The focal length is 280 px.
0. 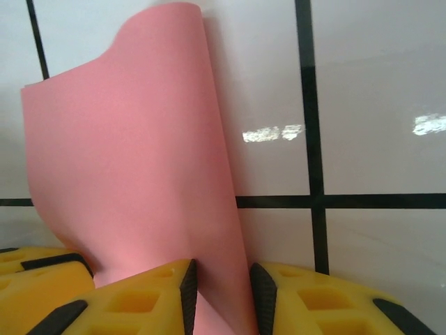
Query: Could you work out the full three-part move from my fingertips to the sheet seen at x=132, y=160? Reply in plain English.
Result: For the jaws to reach the sheet seen at x=132, y=160, they need to travel 34 mm left, 32 mm up and 21 mm forward.
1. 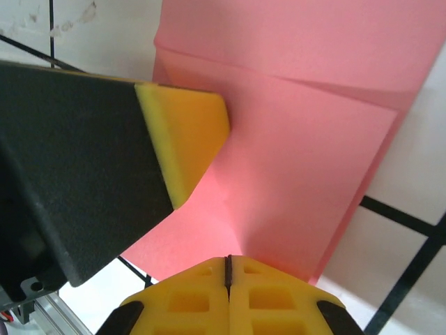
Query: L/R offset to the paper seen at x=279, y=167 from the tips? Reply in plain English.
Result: With respect to the gripper tips, the lateral displacement of the paper seen at x=279, y=167 is 18 mm right.
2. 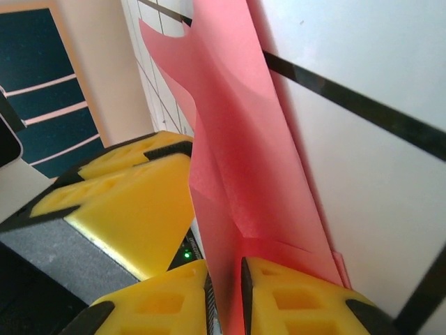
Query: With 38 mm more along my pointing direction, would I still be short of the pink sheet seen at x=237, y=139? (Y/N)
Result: N
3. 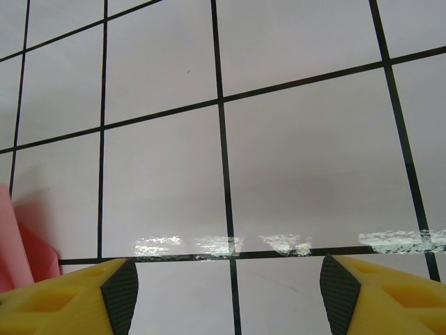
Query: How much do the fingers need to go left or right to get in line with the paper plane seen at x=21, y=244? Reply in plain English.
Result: Centering the tool tip on the paper plane seen at x=21, y=244 calls for a sideways translation of 161 mm left.
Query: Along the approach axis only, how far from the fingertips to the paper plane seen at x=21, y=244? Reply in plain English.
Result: In the pointing direction, the distance still to close between the jaws and the paper plane seen at x=21, y=244 is 97 mm.
